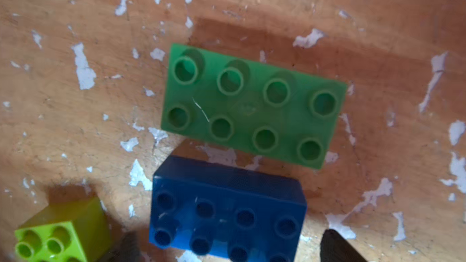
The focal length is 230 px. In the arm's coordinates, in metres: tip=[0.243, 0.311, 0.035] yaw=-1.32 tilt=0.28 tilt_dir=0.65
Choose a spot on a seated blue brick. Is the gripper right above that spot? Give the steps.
Seated blue brick: at (223, 210)
Going straight down, the gripper lands at: (233, 243)
Offset right in the picture ≈ -0.004 m
Offset up in the picture ≈ 0.016 m
Picture right, in the arm's axes = (cos(yaw), sin(yaw)) = (cos(-1.32), sin(-1.32)) = (0.248, -0.969)
Picture up, in the arm's axes = (-sin(yaw), cos(yaw)) = (0.969, 0.248)
Move = offset right × picture right + offset up × picture up = -0.004 × (0.248, -0.969) + 0.016 × (0.969, 0.248) = (0.015, 0.008) m
Target = tip + move = (0.243, 0.311) + (0.015, 0.008) = (0.258, 0.319) m
Length of the move = √(0.015² + 0.008²) = 0.017 m
Lined up (within 0.02 m)? 0.017 < 0.02, so yes
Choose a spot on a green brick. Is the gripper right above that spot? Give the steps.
Green brick: at (249, 106)
Going straight down, the gripper lands at: (233, 243)
Offset right in the picture ≈ 0.006 m
Offset up in the picture ≈ 0.055 m
Picture right, in the arm's axes = (cos(yaw), sin(yaw)) = (cos(-1.32), sin(-1.32)) = (0.248, -0.969)
Picture up, in the arm's axes = (-sin(yaw), cos(yaw)) = (0.969, 0.248)
Move = offset right × picture right + offset up × picture up = 0.006 × (0.248, -0.969) + 0.055 × (0.969, 0.248) = (0.055, 0.008) m
Target = tip + move = (0.243, 0.311) + (0.055, 0.008) = (0.298, 0.319) m
Length of the move = √(0.055² + 0.008²) = 0.056 m
Lined up (within 0.02 m)? 0.056 ≥ 0.02, so no
